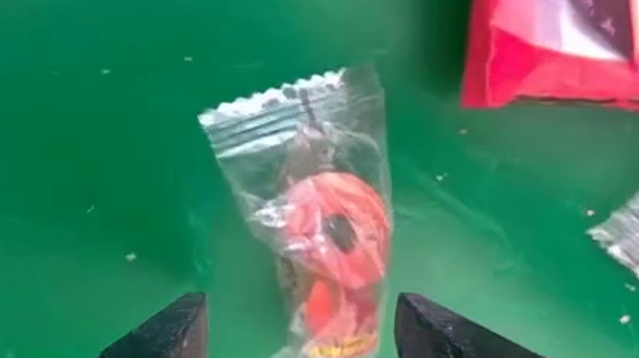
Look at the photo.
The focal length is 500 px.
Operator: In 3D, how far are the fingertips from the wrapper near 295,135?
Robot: 4.0cm away.
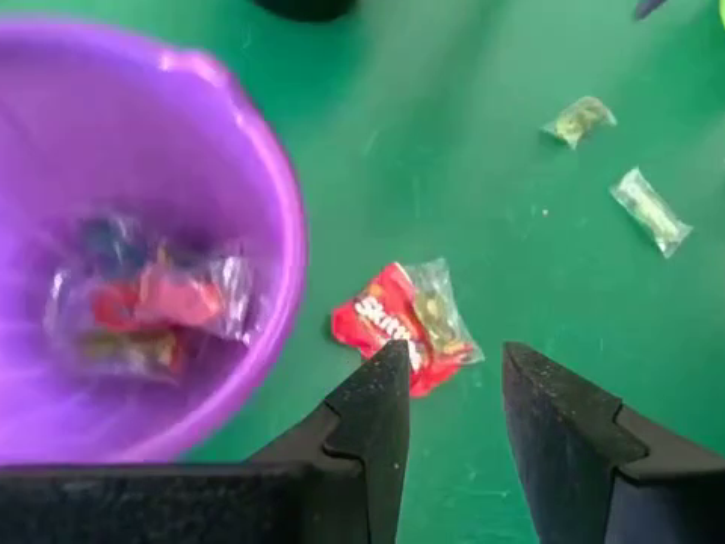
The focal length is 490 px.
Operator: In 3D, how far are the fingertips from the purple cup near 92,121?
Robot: 20.2cm away.
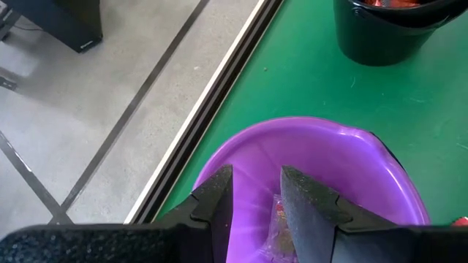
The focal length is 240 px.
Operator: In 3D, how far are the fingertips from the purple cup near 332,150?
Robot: 11.2cm away.
